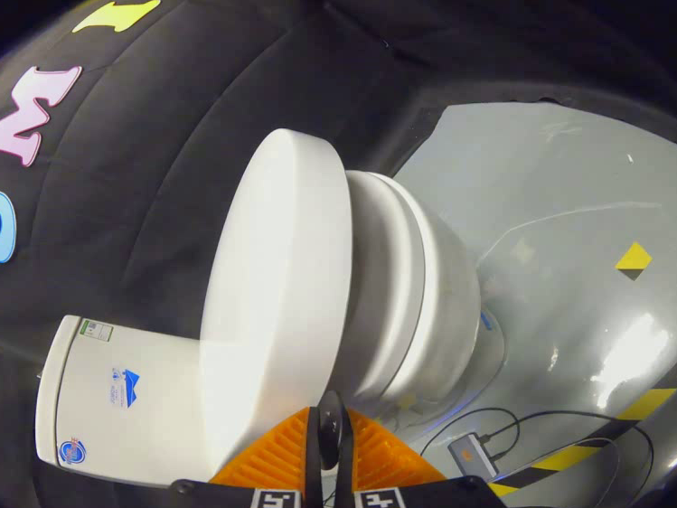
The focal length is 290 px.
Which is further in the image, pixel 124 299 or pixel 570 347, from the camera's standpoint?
pixel 124 299

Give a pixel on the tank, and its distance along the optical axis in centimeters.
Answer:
(123, 403), 31.8 centimeters

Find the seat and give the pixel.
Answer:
[390,286]

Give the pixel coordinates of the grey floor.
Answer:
[575,218]

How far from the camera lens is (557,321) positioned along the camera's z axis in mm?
381

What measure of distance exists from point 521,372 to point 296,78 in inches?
40.56

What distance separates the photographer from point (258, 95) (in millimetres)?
719

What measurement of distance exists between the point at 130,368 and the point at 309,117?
915 mm

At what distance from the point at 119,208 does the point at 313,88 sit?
727 mm

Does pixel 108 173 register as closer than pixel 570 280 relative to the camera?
No

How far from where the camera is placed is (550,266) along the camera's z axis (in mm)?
436

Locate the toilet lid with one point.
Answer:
(277, 290)

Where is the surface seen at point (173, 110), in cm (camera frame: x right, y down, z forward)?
(-44.8, -48.0, 61.9)

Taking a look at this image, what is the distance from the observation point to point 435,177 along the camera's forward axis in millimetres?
791

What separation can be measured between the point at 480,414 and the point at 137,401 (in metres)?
0.609

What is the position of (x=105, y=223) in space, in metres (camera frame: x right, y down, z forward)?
(-0.704, -0.133, 0.669)

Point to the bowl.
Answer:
(448, 308)

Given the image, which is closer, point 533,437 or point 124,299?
point 533,437

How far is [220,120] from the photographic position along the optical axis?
28.00 inches

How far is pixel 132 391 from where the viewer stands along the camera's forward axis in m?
0.350

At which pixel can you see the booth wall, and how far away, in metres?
(141,136), 0.608 metres

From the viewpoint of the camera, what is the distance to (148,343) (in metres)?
0.468

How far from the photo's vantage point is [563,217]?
0.446 m
